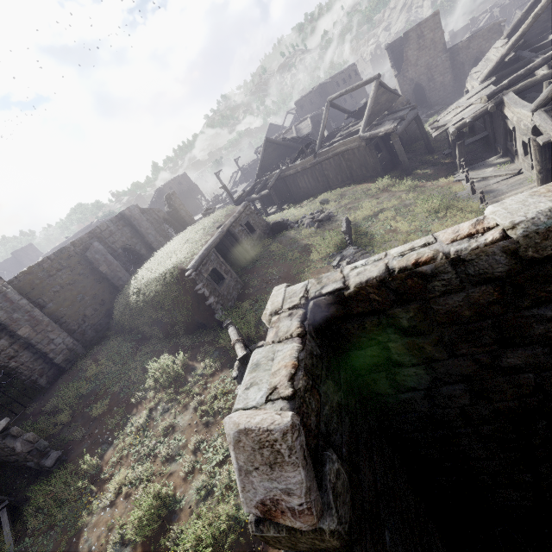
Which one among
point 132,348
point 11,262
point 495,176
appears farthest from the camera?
point 11,262

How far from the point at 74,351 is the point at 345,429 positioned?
53.0 feet

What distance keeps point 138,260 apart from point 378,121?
22.2 meters

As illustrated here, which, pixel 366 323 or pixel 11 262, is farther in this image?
pixel 11 262

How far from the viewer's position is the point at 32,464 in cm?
876

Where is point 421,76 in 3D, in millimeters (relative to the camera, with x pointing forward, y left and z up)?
(36188, -19055, 26179)

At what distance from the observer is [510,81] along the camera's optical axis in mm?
14352

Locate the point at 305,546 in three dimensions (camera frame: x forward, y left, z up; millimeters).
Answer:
(1734, -187, -1699)

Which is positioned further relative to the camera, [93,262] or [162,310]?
[93,262]

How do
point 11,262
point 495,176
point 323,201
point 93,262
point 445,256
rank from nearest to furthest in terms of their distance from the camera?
point 445,256 < point 495,176 < point 93,262 < point 323,201 < point 11,262

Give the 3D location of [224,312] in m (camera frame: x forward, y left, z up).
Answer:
(11.87, 2.21, -1.58)

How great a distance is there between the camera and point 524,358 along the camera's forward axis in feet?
8.58

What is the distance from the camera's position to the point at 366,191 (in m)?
20.3

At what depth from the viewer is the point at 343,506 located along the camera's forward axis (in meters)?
1.77

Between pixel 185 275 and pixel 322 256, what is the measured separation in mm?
6956

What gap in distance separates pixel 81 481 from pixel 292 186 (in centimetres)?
2588

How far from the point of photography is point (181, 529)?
6285 mm

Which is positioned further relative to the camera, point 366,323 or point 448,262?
point 366,323

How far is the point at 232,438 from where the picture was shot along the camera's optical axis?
177cm

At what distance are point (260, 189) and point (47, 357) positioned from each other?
22373mm

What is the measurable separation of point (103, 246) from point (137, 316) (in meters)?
7.01

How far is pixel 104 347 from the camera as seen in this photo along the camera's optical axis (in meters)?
13.9

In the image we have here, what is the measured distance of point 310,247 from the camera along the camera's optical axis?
603 inches
